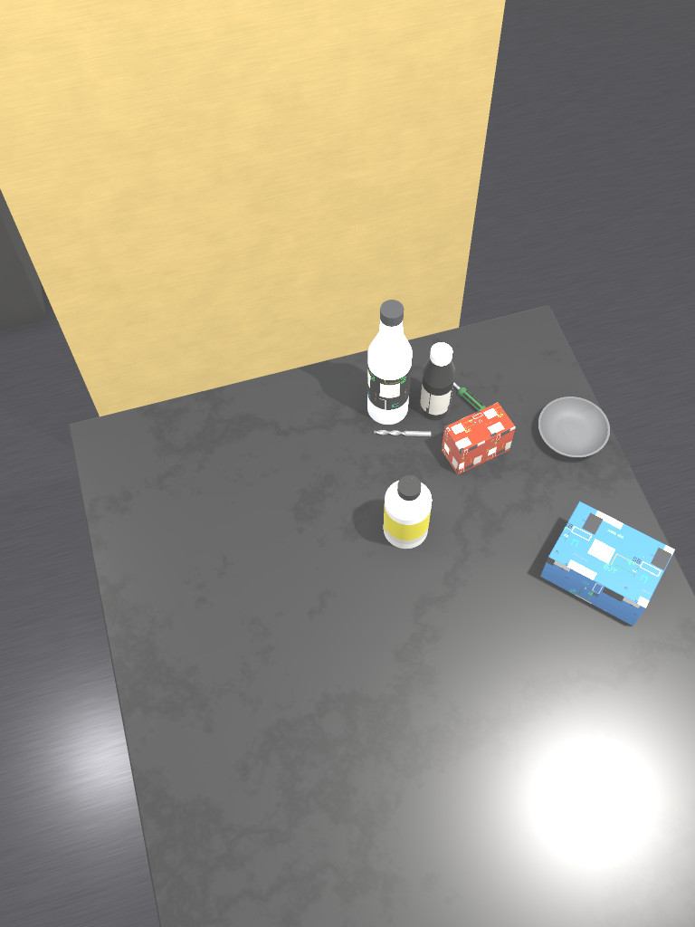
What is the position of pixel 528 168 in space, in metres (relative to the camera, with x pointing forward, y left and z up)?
(2.701, -0.501, 0.813)

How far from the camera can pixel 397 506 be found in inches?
49.32

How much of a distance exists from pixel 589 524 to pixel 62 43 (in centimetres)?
93.2

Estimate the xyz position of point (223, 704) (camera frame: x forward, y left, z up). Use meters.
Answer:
(1.230, 0.156, -0.303)

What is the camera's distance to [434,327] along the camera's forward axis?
207.6 cm

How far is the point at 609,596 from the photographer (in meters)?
1.25

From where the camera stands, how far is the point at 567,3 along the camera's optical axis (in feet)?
10.00

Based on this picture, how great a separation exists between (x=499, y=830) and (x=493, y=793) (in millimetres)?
42

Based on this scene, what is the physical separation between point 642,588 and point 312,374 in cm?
56.9

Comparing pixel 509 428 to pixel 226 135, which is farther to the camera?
pixel 226 135

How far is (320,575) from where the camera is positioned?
131.4 centimetres

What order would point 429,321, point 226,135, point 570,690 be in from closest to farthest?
point 570,690
point 226,135
point 429,321

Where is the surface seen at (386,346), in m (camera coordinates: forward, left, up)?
(1.285, -0.052, 0.154)

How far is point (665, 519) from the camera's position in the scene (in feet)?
7.12

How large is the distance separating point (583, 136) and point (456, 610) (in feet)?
6.30

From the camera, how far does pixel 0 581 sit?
2116mm

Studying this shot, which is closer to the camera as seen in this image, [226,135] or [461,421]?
[461,421]

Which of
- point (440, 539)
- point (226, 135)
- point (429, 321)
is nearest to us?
point (440, 539)

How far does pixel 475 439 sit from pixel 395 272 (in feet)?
2.11

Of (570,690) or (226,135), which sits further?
(226,135)

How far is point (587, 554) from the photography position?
4.111ft

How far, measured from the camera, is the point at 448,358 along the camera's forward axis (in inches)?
51.77

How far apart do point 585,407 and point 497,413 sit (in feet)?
0.50
